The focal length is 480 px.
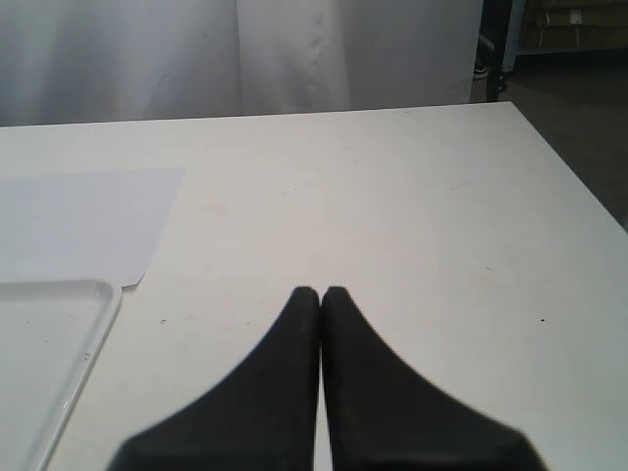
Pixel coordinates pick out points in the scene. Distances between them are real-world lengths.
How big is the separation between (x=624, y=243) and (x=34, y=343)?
47.7 centimetres

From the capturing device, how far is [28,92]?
822mm

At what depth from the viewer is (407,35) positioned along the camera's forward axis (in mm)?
880

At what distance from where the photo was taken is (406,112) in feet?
2.240

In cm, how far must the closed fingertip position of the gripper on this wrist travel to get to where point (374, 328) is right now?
24.0

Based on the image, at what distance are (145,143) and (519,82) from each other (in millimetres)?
3035

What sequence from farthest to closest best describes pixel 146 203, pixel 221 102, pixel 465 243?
pixel 221 102
pixel 146 203
pixel 465 243

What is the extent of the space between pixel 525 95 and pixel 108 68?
272.7cm

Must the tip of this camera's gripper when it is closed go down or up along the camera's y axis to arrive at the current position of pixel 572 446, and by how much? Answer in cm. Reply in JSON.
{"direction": "down", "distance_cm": 9.5}

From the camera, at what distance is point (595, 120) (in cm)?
260.7

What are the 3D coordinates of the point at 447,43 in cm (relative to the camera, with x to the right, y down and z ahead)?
(25.5, -32.5, 92.0)

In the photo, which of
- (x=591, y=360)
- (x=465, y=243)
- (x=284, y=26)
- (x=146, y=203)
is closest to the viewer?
(x=591, y=360)

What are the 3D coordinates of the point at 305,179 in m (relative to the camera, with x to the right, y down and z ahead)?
(-0.008, -0.041, 0.537)

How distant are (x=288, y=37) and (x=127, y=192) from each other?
0.401 meters

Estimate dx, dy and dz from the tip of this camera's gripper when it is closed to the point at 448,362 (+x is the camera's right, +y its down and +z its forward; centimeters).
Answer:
(8.9, 6.4, 20.3)

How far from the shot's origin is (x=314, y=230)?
1.494 ft

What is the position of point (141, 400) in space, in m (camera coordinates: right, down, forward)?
(-0.108, 0.117, 0.308)

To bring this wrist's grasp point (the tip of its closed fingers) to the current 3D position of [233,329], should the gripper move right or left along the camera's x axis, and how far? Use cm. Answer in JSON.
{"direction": "left", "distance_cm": 6.0}

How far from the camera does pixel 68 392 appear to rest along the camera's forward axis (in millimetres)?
312

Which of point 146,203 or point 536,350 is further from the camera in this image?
point 146,203

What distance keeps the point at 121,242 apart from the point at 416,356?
0.283 meters

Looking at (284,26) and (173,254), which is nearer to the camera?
(173,254)

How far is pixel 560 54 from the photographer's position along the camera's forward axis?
3454 mm

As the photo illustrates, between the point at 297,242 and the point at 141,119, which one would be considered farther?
the point at 141,119

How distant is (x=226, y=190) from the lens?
521 mm

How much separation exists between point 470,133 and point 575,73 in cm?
315.5

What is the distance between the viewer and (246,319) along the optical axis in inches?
14.26
